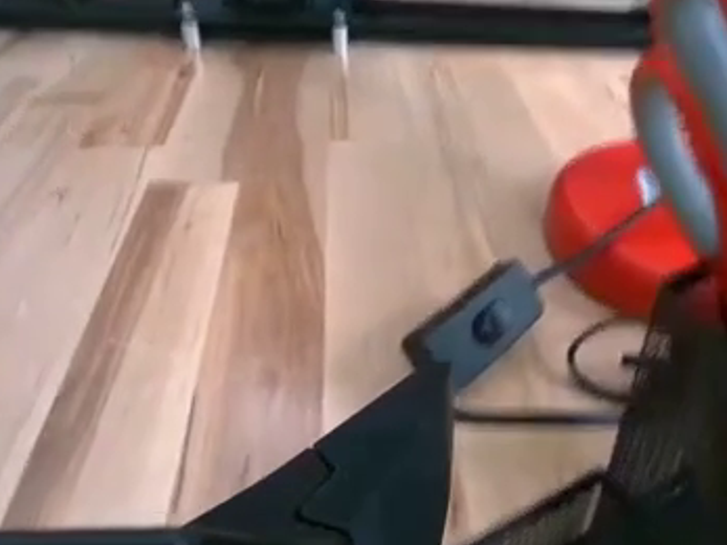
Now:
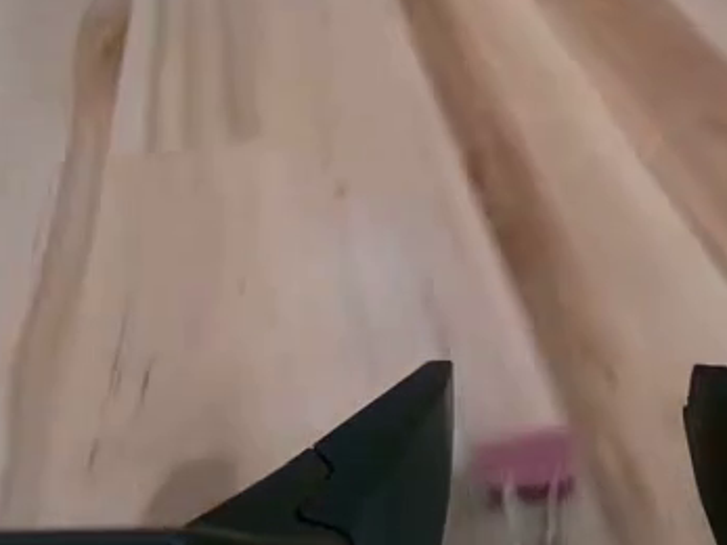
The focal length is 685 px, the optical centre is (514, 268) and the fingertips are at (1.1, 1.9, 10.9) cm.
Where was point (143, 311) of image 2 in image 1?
out of view
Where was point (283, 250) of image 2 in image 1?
out of view
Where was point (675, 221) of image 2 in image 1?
[175, 453]
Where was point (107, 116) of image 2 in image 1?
out of view
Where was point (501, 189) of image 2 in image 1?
[70, 413]
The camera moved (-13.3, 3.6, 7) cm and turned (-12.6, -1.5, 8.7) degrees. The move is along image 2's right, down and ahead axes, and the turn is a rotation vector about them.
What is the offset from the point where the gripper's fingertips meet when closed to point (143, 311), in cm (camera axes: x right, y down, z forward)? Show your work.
In image 1: out of view, so can't triangulate
Depth by eye ≈ 14.2 cm
Right of the camera = (x - centre x) × depth / focal length = (143 - 514) × 14.2 / 685 = -7.7 cm
Down from the camera = (y - centre y) × depth / focal length = (311 - 268) × 14.2 / 685 = 0.9 cm
Offset = (right, down, depth) - fingertips = (-7.7, 0.9, 14.2) - (1.1, 1.9, 10.9) = (-8.8, -1.0, 3.3) cm
Between the fingers? no
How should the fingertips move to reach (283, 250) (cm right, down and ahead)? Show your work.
In image 1: out of view, so can't triangulate
Depth by eye ≈ 15.3 cm
Right of the camera = (x - centre x) × depth / focal length = (283 - 514) × 15.3 / 685 = -5.2 cm
Down from the camera = (y - centre y) × depth / focal length = (250 - 268) × 15.3 / 685 = -0.4 cm
Offset = (right, down, depth) - fingertips = (-5.2, -0.4, 15.3) - (1.1, 1.9, 10.9) = (-6.3, -2.3, 4.4) cm
Between the fingers? no
